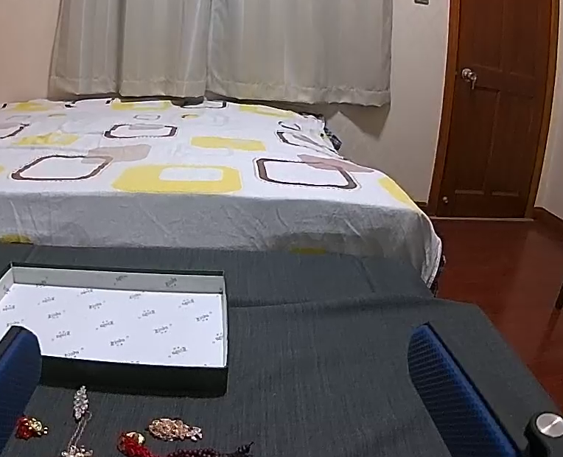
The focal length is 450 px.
Please verify whether the lens is less than 500cm from the point at (278, 65). yes
Please verify whether the lens is less than 100cm from the point at (46, 338). yes
Please verify whether the lens is less than 400cm from the point at (475, 264). yes
Please verify whether the lens is less than 100cm from the point at (196, 292). yes
Please verify whether the lens is less than 100cm from the point at (530, 94). no
Please verify whether the lens is less than 90cm from the point at (293, 46). no
